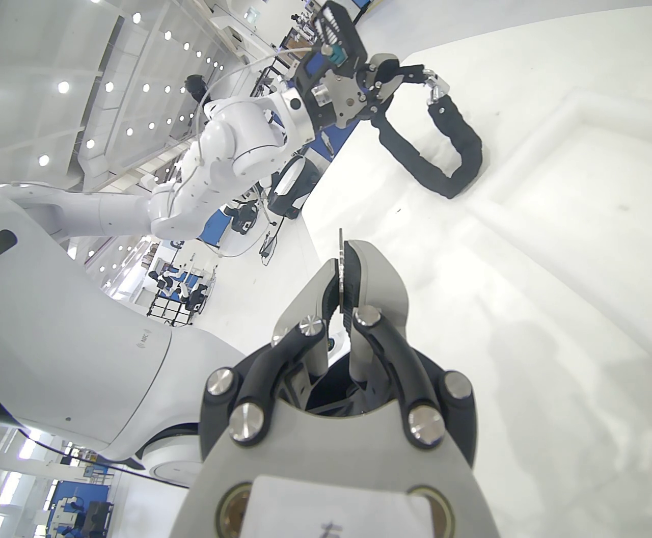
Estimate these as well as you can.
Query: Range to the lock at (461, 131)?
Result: 32.5 cm
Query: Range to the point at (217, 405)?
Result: 6.3 cm
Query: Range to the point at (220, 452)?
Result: 5.2 cm
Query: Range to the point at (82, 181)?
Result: 419.0 cm
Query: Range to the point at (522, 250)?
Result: 24.5 cm
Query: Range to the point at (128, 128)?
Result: 454.5 cm
